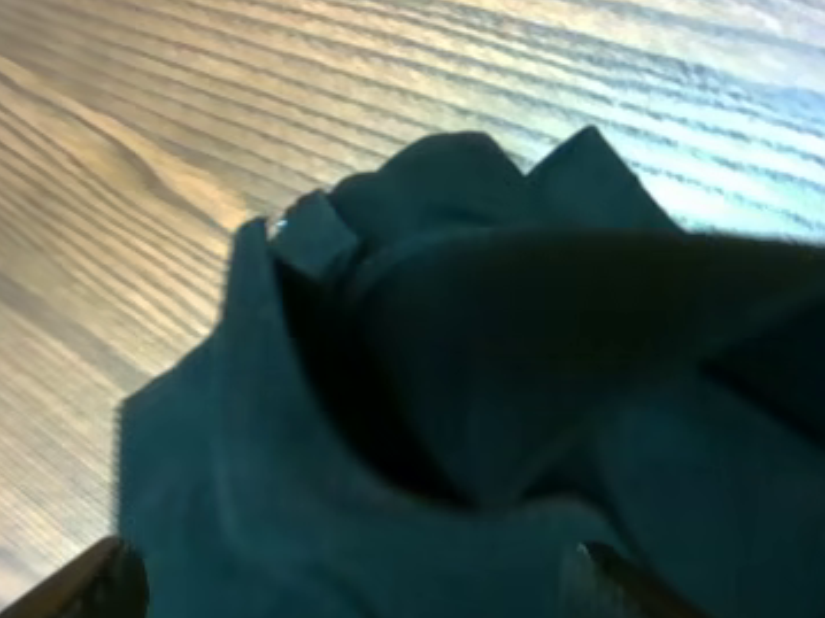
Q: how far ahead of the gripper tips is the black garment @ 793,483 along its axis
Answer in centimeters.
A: about 7.4 cm
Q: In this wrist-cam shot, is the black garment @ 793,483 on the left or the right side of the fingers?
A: right
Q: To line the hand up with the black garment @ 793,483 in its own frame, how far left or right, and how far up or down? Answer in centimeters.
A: right: 10.7 cm, down: 4.2 cm
